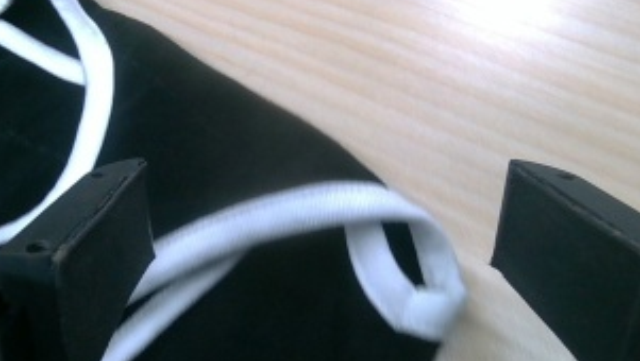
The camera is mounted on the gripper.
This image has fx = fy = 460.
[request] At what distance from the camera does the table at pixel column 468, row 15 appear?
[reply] Its depth is about 17.9cm.
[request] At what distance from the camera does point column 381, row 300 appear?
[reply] Its depth is about 12.9cm.
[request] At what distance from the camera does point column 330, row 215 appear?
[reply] Its depth is about 12.3cm.
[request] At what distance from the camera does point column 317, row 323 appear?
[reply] Its depth is about 11.9cm.
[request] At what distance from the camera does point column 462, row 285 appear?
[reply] Its depth is about 13.2cm.
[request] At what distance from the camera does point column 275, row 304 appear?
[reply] Its depth is about 10.8cm.
